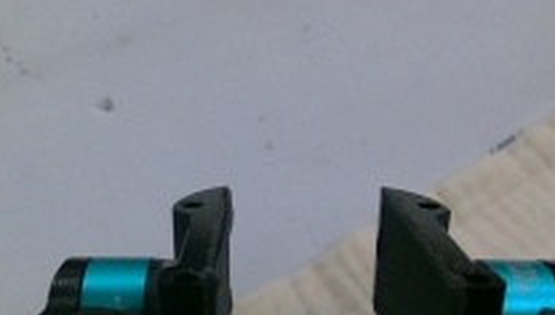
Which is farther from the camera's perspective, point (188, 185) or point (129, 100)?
point (129, 100)

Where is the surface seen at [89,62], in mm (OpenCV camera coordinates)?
(-70, -35, 216)

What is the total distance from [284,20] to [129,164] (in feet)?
0.30

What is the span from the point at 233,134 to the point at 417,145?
0.206 feet

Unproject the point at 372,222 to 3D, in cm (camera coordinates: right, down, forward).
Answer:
(2.9, 2.0, 17.9)

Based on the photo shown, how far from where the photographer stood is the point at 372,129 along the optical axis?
20.4 cm

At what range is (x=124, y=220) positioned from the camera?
0.567 ft

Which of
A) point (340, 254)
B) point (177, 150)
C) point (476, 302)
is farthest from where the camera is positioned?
point (177, 150)

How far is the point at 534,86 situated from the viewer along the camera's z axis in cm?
22.4

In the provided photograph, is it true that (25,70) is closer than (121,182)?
No

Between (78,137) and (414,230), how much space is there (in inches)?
5.32

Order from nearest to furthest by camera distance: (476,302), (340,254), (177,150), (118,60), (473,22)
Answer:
(476,302) → (340,254) → (177,150) → (118,60) → (473,22)

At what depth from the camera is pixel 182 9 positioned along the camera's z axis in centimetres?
23.9

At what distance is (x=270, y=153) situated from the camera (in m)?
0.19

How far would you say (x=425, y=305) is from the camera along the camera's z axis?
0.276 ft

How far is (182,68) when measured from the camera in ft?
0.71

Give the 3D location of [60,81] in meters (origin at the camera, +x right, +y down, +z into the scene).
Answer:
(-0.079, -0.027, 0.209)

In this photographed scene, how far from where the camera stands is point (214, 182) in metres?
0.18

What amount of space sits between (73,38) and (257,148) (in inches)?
3.47

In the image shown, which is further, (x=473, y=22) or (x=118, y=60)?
(x=473, y=22)

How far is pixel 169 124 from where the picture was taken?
199 mm

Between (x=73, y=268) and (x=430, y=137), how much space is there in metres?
0.15

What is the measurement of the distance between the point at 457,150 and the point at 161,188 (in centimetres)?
10.0
